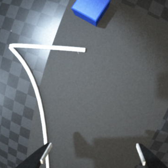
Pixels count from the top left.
Question: What's the depth of the cube at [90, 10] in this frame? A rough figure will do.
Answer: 16 cm.

Question: Quick check: how far is the point at [37, 9] from the cube at [90, 10]? A rough figure will do.
Answer: 9 cm.

Question: What distance is the point at [134, 73] from the camera at? A rough figure will do.
Answer: 21 cm.

Question: Estimate how far from the lens the point at [136, 101] is. A rough figure will do.
Answer: 22 cm.

Question: Can you measure the point at [122, 72] to the point at [148, 85]? A rough figure will do.
Answer: 5 cm.

Question: Tell me the distance from the viewpoint to the point at [37, 9]. A rough figure will do.
Answer: 20 cm.

Question: Report the depth value at the point at [153, 27]. A rough figure will do.
Answer: 19 cm.

